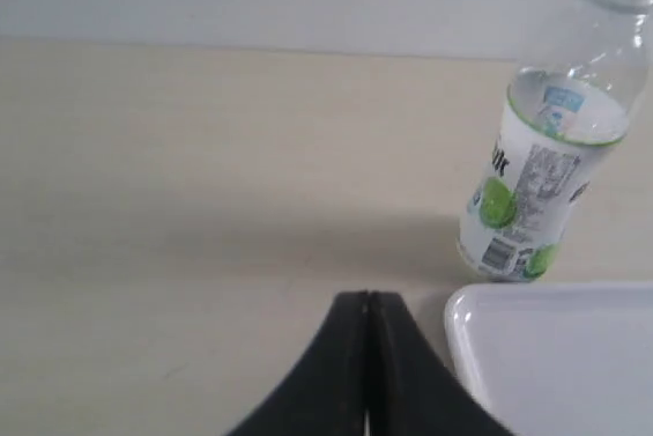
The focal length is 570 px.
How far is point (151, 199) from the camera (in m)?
0.413
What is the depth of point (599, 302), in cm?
39.8
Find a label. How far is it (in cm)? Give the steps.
Location: (538, 174)
Opposite edges: (481, 182), (568, 217)
Span in pixels = sqrt((568 - 481)^2 + (217 - 182)^2) = 94 px
Actual span ≈ 5.7 cm
Distance = focal length * actual span / span in pixels = 570 * 5.7 / 94 = 34.6 cm
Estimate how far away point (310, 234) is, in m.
0.410
